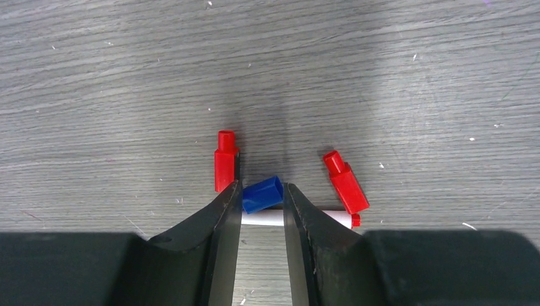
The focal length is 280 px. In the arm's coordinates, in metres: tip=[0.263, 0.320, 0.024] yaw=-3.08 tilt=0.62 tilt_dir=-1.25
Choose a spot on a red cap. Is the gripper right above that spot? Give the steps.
Red cap: at (344, 181)
Going straight down, the gripper lands at: (261, 189)
Offset right in the picture ≈ 0.044 m
Offset up in the picture ≈ 0.007 m
Picture right, in the arm's axes = (cos(yaw), sin(yaw)) = (cos(-3.08), sin(-3.08)) = (-0.998, -0.062)
Picture up, in the arm's axes = (-sin(yaw), cos(yaw)) = (0.062, -0.998)
Move = offset right × picture right + offset up × picture up = 0.044 × (-0.998, -0.062) + 0.007 × (0.062, -0.998) = (-0.043, -0.010) m
New position = tip + move = (0.263, 0.320) + (-0.043, -0.010) = (0.220, 0.310) m
Length of the move = √((-0.043)² + (-0.010)²) = 0.044 m
Lined up (within 0.02 m)? 0.044 ≥ 0.02, so no
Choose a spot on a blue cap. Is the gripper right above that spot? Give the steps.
Blue cap: at (263, 194)
Going straight down, the gripper lands at: (261, 189)
Offset right in the picture ≈ 0.002 m
Offset up in the picture ≈ -0.001 m
Picture right, in the arm's axes = (cos(yaw), sin(yaw)) = (cos(-3.08), sin(-3.08)) = (-0.998, -0.062)
Picture up, in the arm's axes = (-sin(yaw), cos(yaw)) = (0.062, -0.998)
Move = offset right × picture right + offset up × picture up = 0.002 × (-0.998, -0.062) + (-0.001) × (0.062, -0.998) = (-0.002, 0.001) m
New position = tip + move = (0.263, 0.320) + (-0.002, 0.001) = (0.261, 0.321) m
Length of the move = √((-0.002)² + 0.001²) = 0.002 m
Lined up (within 0.02 m)? 0.002 < 0.02, so yes
